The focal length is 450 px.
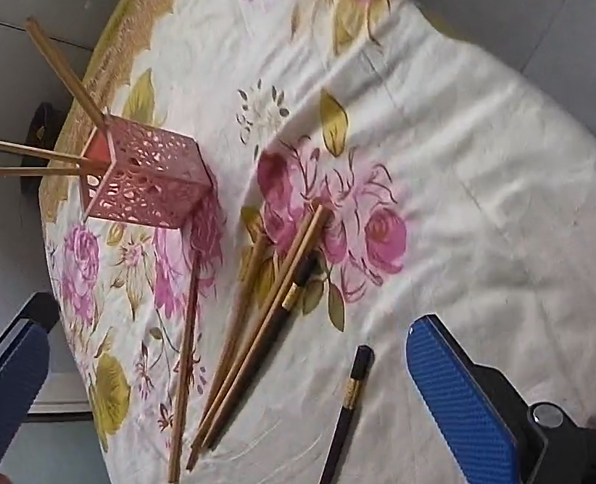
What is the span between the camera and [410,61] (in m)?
0.265

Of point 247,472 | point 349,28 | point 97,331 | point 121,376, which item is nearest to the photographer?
point 349,28

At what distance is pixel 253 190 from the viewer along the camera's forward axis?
0.356m

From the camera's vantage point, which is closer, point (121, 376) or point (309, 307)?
point (309, 307)

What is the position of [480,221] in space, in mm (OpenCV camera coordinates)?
(99, -9, 228)

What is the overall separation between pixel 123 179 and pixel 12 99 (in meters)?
1.028

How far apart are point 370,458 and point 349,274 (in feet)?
0.396

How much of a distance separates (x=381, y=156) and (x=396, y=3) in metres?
0.111

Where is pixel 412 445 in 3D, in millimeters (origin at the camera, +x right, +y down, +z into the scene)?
(71, 120, 239)

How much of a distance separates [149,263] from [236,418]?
8.16 inches

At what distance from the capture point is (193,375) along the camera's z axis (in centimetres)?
39.4

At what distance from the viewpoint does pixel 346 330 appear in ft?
0.938

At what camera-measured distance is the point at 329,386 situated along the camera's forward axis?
0.290 meters

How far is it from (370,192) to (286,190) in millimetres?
79

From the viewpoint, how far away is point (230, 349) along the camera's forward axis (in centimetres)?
35.9

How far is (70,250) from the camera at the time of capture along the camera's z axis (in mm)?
635

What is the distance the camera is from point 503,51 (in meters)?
0.522

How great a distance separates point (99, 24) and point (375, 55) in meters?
1.083

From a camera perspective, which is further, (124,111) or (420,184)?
(124,111)

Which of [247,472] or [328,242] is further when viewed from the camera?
[247,472]

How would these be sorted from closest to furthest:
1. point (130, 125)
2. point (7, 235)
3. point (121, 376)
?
point (130, 125)
point (121, 376)
point (7, 235)

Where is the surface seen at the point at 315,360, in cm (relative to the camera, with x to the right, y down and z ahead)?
(1.4, 8.1, 30.1)

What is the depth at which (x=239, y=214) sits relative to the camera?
36.4cm
